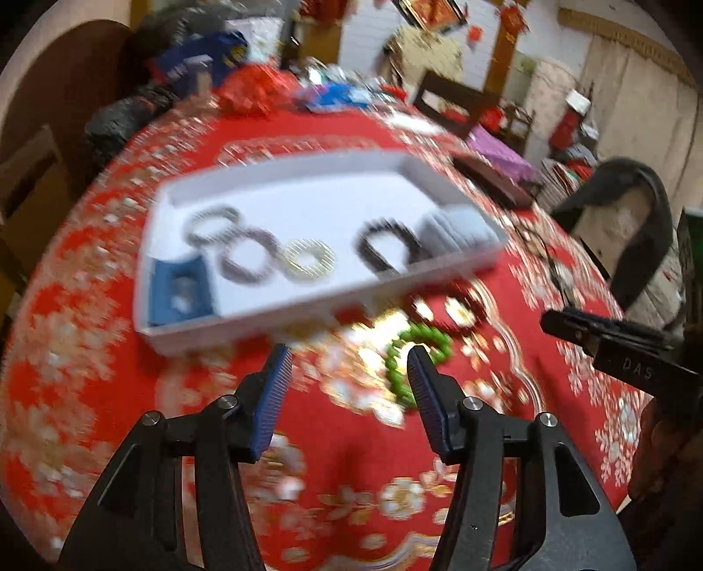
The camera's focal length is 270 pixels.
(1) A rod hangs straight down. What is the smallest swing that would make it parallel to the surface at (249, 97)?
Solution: about 39 degrees
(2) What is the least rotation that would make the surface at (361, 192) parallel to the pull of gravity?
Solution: about 89 degrees
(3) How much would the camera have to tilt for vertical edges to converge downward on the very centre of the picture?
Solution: about 41 degrees
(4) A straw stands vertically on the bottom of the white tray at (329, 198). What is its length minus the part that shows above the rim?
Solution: about 1.3 inches
